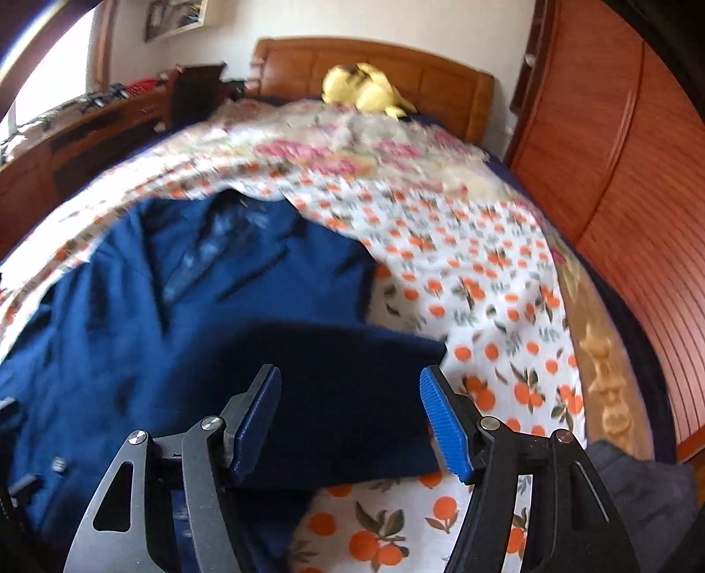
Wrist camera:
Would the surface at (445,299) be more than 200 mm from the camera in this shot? yep
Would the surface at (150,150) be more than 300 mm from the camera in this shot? yep
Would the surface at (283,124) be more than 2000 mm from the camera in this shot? nope
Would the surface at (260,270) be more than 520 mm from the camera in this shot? nope
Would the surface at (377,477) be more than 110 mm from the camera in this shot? yep
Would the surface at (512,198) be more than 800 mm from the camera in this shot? nope
